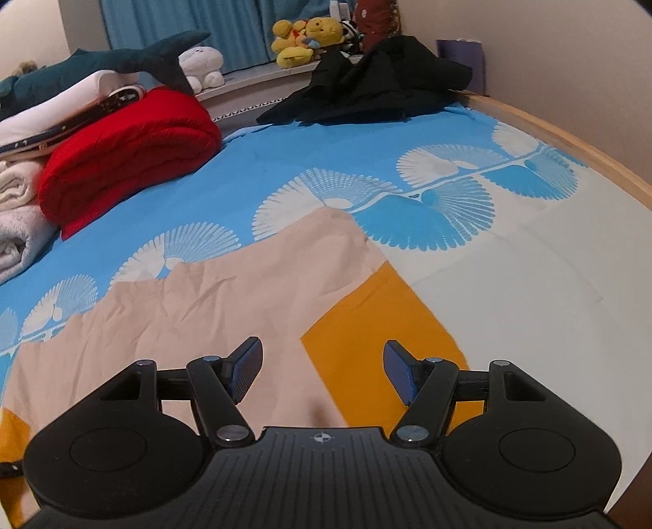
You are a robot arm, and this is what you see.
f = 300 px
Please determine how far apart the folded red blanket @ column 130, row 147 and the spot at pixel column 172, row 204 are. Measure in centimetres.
21.5 centimeters
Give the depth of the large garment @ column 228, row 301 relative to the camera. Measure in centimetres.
30.4 centimeters
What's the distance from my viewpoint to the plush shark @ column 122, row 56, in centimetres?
60.0 centimeters
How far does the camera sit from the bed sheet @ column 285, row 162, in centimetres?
66.7 centimeters
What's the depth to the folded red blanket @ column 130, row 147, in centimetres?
61.3 centimeters
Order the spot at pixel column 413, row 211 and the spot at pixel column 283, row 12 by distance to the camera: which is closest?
the spot at pixel column 413, row 211
